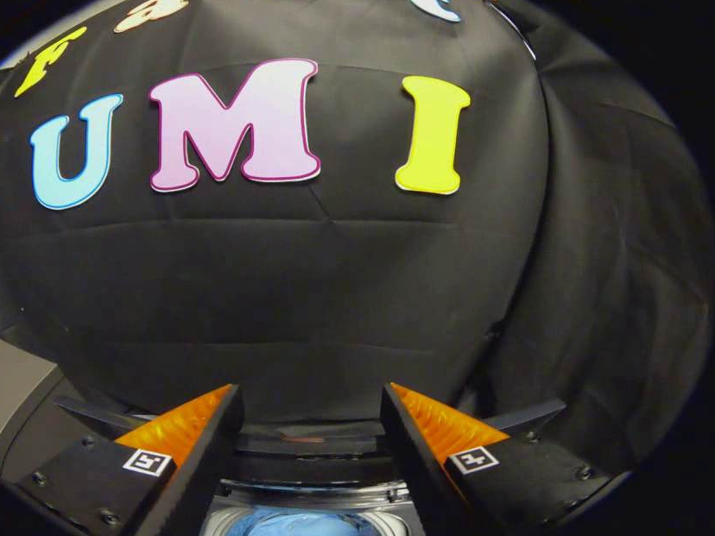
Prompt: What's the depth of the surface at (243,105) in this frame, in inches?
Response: 17.1 in.

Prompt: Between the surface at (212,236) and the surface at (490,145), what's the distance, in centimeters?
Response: 68.4 cm.

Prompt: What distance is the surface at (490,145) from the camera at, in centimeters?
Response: 57.4 cm.

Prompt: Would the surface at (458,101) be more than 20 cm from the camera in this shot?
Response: Yes.

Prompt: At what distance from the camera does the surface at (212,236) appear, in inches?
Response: 20.6 in.

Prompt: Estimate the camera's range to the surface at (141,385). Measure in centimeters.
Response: 60.4 cm.

